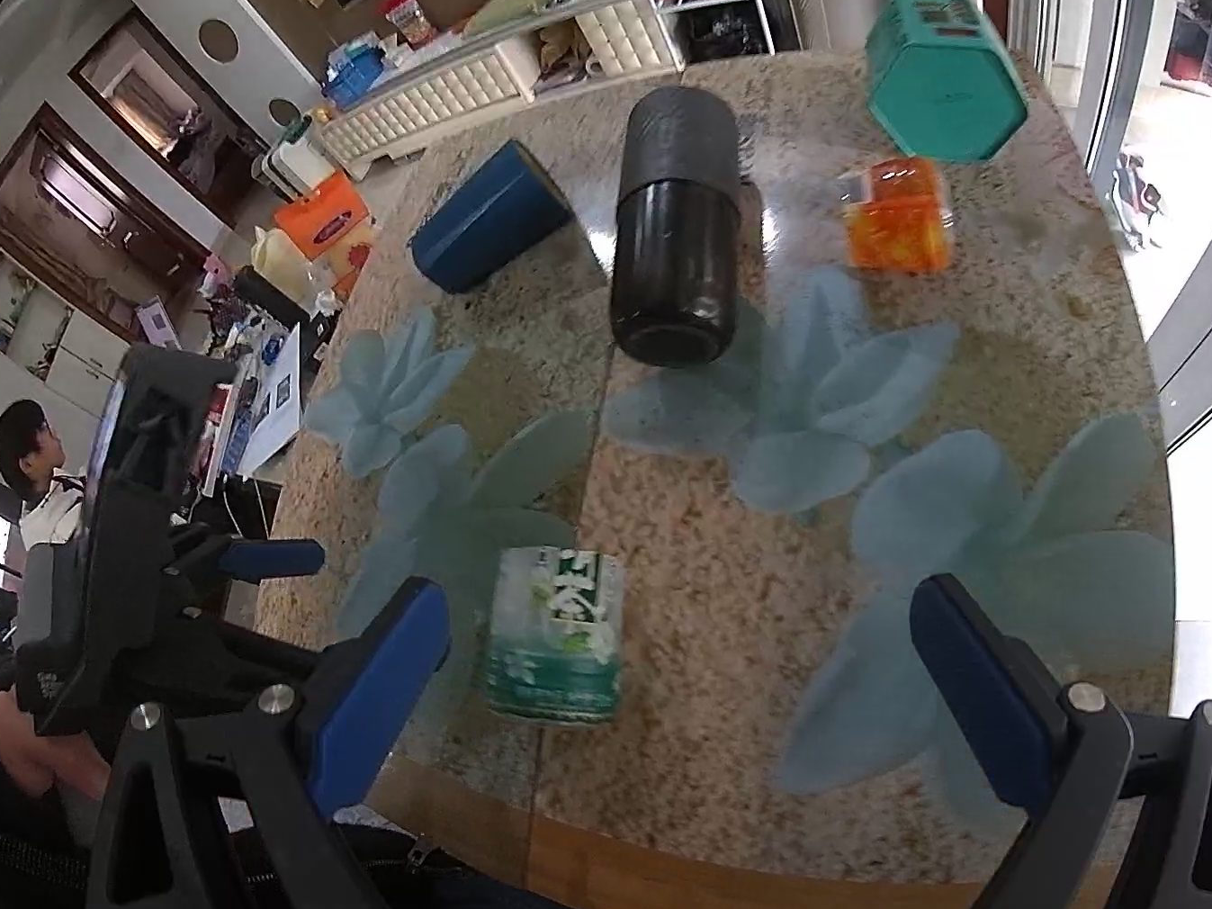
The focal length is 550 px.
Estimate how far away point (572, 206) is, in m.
0.411
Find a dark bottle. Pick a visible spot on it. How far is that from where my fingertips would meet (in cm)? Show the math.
Where the fingertips would meet: at (688, 573), depth ≈ 12.9 cm
Dark bottle: at (675, 262), depth ≈ 27.0 cm
Forward = object depth - fingertip depth = 27.0 - 12.9 = 14.1 cm
Right of the fingertips ≈ -0.5 cm
Down from the fingertips ≈ -11.6 cm
Distance = √(forward² + right² + down²) = √(14.1² + (-0.5)² + (-11.6)²) = 18.3 cm
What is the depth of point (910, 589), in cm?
23.5
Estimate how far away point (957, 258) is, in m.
0.292
